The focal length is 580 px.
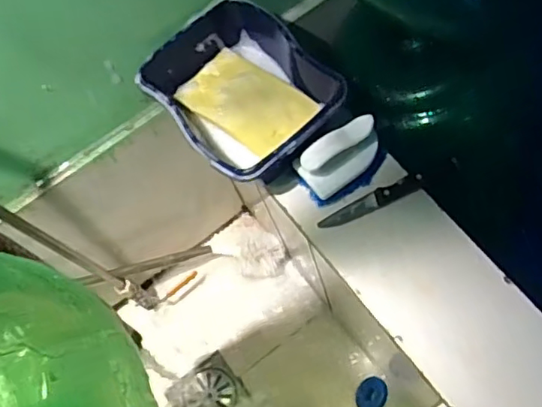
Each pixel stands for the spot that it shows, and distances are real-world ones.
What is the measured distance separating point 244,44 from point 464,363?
1.478ft

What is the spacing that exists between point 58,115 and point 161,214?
0.343 meters

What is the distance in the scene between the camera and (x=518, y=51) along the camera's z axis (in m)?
0.608

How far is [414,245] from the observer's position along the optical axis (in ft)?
2.015

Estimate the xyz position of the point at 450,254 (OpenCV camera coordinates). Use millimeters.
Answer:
(192, 54, 601)

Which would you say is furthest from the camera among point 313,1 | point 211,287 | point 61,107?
point 211,287

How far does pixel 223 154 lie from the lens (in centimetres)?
66.7

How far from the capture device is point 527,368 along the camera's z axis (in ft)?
1.809

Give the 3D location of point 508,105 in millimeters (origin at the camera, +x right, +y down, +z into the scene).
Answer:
(277, -115, 651)

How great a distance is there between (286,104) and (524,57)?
26.8 cm

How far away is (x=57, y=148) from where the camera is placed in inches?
27.67

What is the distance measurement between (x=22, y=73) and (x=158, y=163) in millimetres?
328

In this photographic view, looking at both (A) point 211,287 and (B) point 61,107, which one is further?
(A) point 211,287

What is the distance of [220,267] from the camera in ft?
3.427

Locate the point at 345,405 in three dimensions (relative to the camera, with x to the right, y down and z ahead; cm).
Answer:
(11.9, 32.1, 90.2)

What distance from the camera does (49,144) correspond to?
0.692 meters

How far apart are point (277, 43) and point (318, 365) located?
1.705ft

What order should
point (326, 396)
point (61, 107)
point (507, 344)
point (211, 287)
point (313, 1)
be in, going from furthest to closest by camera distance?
point (211, 287), point (326, 396), point (313, 1), point (61, 107), point (507, 344)

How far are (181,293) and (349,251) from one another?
0.488 meters

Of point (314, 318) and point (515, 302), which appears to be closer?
point (515, 302)

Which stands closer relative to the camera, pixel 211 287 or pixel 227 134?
pixel 227 134

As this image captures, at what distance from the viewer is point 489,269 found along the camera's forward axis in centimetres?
58.7

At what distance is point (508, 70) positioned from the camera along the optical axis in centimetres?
63.1
